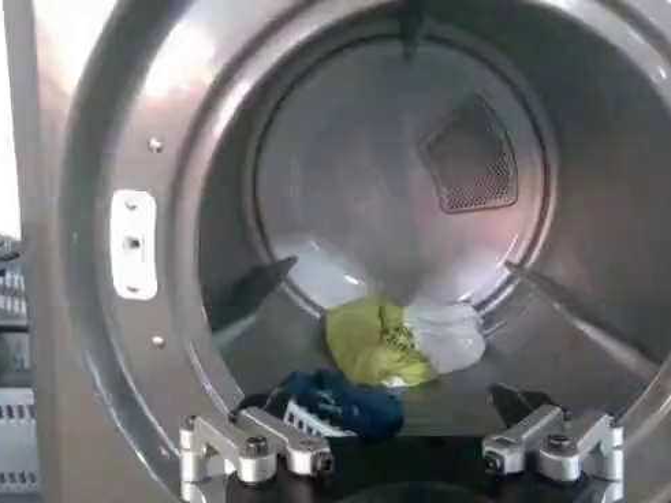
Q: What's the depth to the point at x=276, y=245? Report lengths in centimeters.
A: Looks like 9.1 centimeters.
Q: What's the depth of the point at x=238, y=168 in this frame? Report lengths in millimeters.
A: The point at x=238, y=168 sits about 84 millimeters away.
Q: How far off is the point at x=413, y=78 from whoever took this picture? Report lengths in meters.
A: 0.084 meters.
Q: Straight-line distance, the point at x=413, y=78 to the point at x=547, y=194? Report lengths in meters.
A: I get 0.034 meters.
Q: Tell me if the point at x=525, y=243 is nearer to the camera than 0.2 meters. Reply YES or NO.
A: YES.
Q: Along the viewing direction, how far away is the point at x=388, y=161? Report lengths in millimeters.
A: The camera is 88 millimeters from the point at x=388, y=161.
